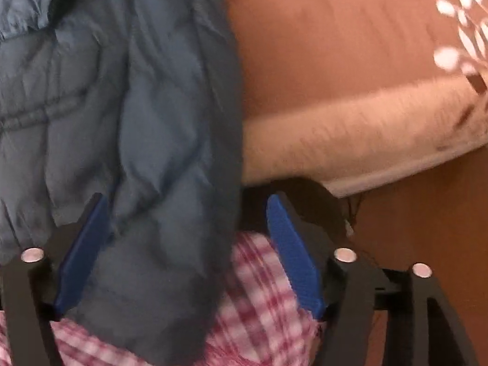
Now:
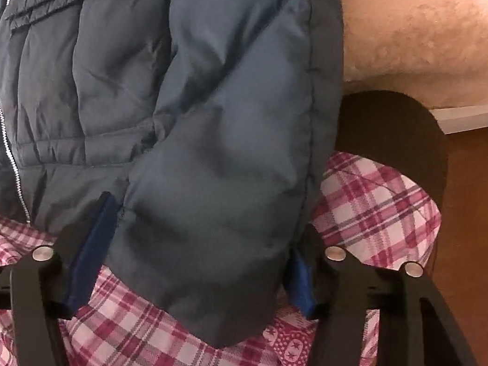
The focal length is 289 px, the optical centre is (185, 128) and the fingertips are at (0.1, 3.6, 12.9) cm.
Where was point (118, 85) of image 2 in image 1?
[84, 197]
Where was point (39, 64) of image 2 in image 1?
[15, 168]
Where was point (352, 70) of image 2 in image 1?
[257, 177]
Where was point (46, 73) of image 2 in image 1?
[23, 178]
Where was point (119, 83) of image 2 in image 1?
[84, 195]
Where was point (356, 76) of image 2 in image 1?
[261, 179]
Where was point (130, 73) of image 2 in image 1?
[92, 189]
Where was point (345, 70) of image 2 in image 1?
[250, 180]
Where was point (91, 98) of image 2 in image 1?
[62, 204]
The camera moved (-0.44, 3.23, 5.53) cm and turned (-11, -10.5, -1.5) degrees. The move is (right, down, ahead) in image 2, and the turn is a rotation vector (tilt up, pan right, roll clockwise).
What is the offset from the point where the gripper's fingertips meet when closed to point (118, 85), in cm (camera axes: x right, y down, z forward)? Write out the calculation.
Same point in image 1: (84, 197)
Lens distortion: too large to triangulate
Depth ~ 13.8 cm
Right of the camera = (x - centre x) * depth / focal length = (118 - 185) * 13.8 / 289 = -3.2 cm
Down from the camera = (y - centre y) * depth / focal length = (85 - 128) * 13.8 / 289 = -2.1 cm
Offset = (right, down, depth) - fingertips = (-3.2, -2.1, 13.8) - (0.1, 3.6, 12.9) = (-3.3, -5.7, 0.9) cm
Is that point where the fingertips would close? no
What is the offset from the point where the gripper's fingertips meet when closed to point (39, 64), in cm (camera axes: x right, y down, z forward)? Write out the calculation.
Same point in image 1: (15, 168)
Lens distortion: too large to triangulate
Depth ~ 16.0 cm
Right of the camera ~ -9.1 cm
Down from the camera ~ -4.0 cm
Offset = (right, down, depth) - fingertips = (-9.1, -4.0, 16.0) - (0.1, 3.6, 12.9) = (-9.2, -7.6, 3.1) cm
Is that point where the fingertips would close? no
